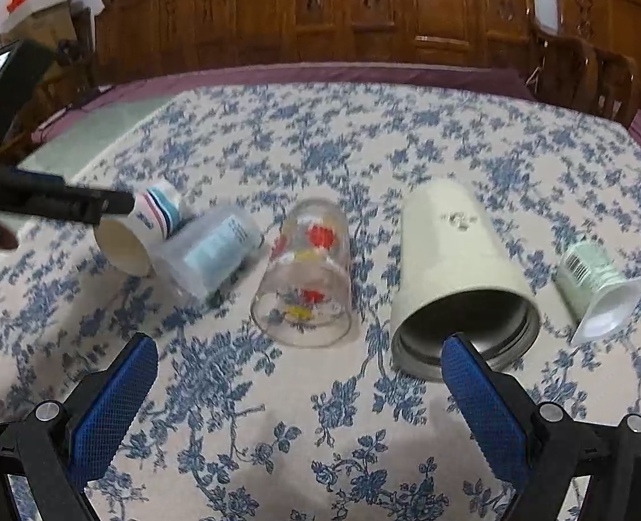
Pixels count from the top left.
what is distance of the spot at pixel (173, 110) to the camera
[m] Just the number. 0.638
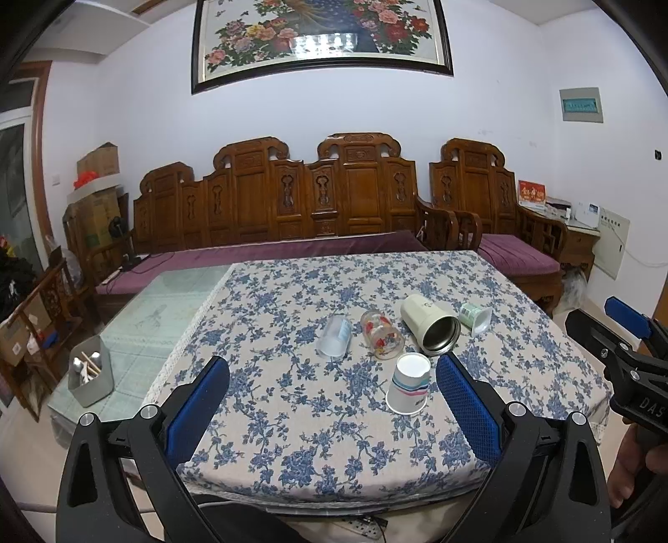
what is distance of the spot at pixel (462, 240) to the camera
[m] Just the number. 1.134
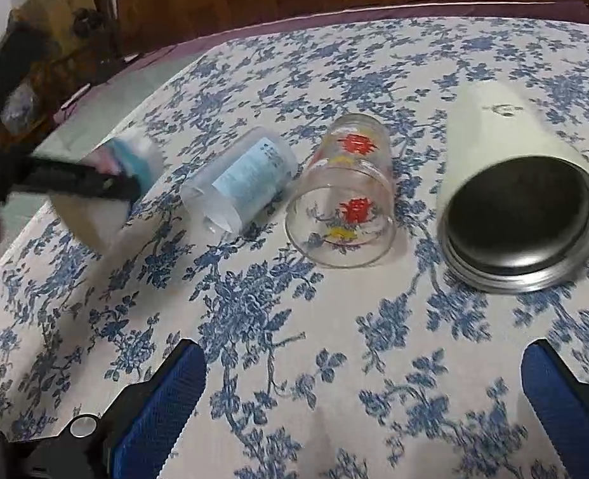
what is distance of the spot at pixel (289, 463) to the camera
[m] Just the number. 0.175
